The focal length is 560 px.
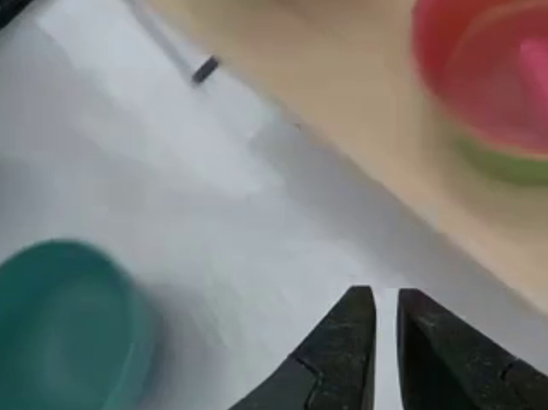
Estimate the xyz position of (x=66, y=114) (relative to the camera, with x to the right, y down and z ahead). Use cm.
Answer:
(-22.7, -10.0, 64.6)

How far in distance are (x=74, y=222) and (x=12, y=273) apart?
107 millimetres

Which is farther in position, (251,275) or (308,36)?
(251,275)

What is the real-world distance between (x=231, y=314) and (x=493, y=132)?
28.5 centimetres

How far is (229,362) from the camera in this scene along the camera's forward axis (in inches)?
17.90

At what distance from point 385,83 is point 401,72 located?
0.035 ft

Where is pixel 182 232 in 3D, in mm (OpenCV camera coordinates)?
(-82, 26, 527)

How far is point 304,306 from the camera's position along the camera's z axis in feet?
1.48

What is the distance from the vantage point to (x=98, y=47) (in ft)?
2.21

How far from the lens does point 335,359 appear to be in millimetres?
73

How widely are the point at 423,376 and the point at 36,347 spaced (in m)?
0.48

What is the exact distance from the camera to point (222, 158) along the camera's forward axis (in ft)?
1.79

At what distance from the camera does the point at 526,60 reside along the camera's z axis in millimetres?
265

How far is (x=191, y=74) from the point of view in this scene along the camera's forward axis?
605 millimetres

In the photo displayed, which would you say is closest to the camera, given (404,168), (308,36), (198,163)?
(404,168)

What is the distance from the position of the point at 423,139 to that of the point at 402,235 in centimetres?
16.1

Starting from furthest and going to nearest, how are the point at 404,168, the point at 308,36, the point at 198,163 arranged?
the point at 198,163
the point at 308,36
the point at 404,168

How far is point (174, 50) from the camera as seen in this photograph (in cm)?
62.8

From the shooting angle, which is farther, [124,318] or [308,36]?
[124,318]

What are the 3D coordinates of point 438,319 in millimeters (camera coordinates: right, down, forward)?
(26, 18, 86)

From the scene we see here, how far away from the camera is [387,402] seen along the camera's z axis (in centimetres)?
39.7

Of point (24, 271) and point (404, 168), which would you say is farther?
point (24, 271)

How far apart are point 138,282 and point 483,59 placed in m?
0.37
